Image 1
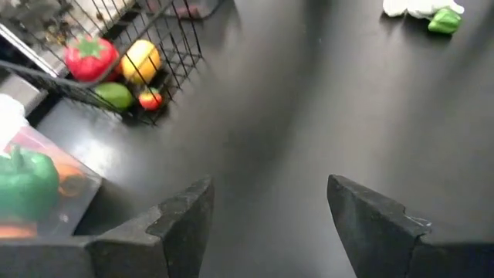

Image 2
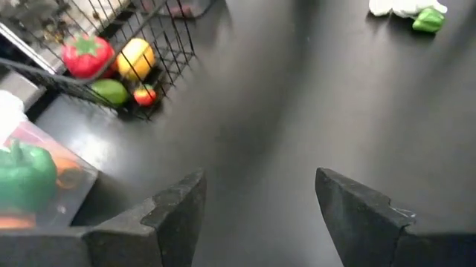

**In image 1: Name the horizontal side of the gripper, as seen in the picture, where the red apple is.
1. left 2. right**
1

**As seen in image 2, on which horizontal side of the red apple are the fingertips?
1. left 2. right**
2

